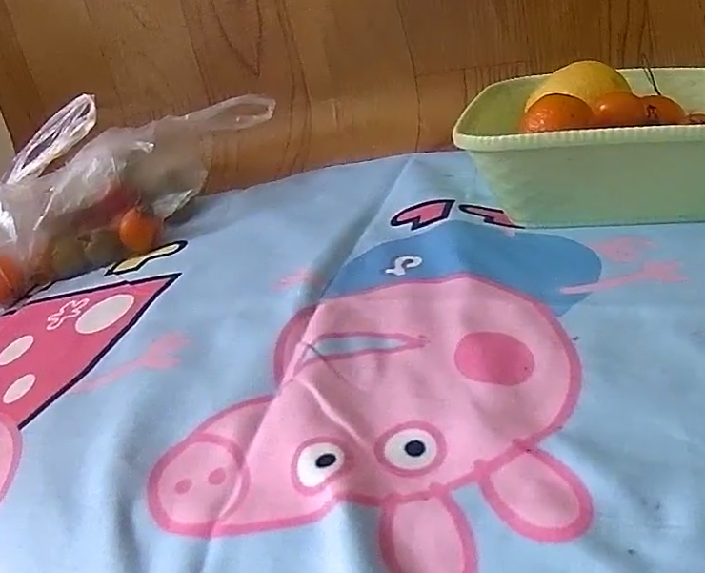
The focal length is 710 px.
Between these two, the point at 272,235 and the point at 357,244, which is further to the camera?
the point at 272,235

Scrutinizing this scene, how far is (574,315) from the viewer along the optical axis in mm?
273

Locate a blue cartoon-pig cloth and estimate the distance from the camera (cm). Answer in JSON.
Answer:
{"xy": [656, 418], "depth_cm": 21.0}

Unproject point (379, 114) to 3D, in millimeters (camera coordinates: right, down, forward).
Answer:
(17, -138, 563)

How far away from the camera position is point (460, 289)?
1.020ft

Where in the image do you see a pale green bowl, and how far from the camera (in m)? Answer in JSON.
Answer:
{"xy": [646, 178], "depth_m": 0.316}

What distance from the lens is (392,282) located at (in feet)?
1.103

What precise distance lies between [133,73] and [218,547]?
0.505 m

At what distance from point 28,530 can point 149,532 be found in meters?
0.065

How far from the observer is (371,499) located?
21.1 cm

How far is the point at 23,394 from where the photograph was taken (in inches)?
14.07

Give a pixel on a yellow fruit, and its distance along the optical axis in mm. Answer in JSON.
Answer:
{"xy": [579, 80], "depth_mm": 389}

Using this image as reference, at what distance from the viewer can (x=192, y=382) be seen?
0.308 metres

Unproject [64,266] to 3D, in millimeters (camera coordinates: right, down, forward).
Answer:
(-215, -24, 499)

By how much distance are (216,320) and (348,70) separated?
0.935ft

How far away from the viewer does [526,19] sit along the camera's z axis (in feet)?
1.636

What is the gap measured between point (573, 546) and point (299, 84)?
47.7 cm

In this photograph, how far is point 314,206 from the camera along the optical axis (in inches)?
18.39

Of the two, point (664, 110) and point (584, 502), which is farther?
point (664, 110)
